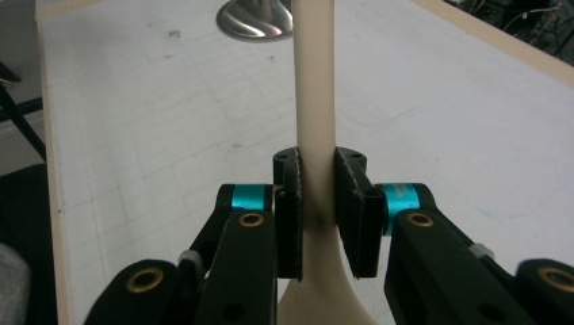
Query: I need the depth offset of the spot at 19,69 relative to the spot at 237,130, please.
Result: 118.6 cm
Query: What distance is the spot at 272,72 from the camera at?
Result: 35.1 cm
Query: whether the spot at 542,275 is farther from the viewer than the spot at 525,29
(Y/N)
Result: N
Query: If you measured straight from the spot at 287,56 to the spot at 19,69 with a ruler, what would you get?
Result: 178.6 cm
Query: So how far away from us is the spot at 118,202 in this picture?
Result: 25.4 cm
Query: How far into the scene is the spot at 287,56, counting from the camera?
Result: 37.0 cm
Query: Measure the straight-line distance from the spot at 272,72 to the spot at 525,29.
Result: 160.4 cm
